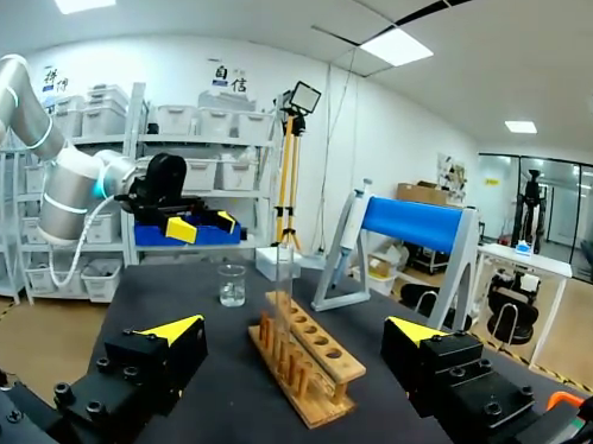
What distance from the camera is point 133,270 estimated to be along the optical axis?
66.1 cm

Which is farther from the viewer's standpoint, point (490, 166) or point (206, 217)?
point (490, 166)

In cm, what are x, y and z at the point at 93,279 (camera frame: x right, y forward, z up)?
(-151.5, 137.6, -41.0)

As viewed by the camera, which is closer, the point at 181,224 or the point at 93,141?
the point at 181,224

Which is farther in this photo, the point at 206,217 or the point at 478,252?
the point at 478,252

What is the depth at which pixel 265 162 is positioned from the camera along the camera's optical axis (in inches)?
90.76

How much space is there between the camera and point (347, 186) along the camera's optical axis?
308.3 cm

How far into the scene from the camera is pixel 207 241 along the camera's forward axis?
1.832 meters

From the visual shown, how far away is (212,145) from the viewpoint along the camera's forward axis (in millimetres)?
2170

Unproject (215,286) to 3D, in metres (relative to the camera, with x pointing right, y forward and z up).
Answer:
(-0.219, 0.639, -0.174)

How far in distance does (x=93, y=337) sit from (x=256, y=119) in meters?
2.059

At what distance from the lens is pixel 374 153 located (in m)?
3.210

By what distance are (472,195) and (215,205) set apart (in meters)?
5.474

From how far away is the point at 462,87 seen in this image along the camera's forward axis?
8.217 ft

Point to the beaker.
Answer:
(231, 284)

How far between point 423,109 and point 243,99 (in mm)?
3063

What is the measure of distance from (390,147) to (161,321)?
356.7cm

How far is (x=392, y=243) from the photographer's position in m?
3.273
